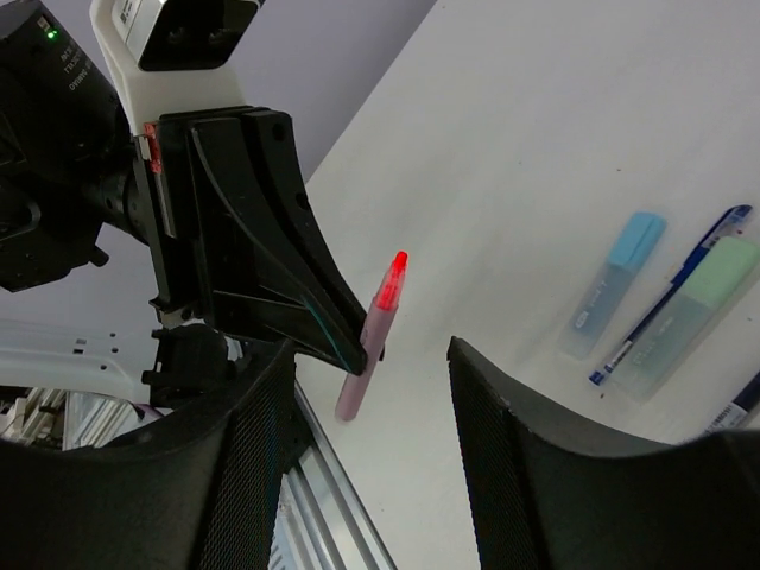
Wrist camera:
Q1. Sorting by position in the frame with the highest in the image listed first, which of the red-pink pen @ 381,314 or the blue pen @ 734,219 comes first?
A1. The blue pen

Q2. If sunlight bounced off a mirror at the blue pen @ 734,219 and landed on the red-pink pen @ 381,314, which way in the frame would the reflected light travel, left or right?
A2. Left

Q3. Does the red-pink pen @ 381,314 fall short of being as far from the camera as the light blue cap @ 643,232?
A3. Yes

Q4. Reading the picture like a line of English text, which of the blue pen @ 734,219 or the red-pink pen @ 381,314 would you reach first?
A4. The red-pink pen

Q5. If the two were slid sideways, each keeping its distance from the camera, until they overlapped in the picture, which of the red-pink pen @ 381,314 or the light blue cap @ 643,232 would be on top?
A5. The red-pink pen

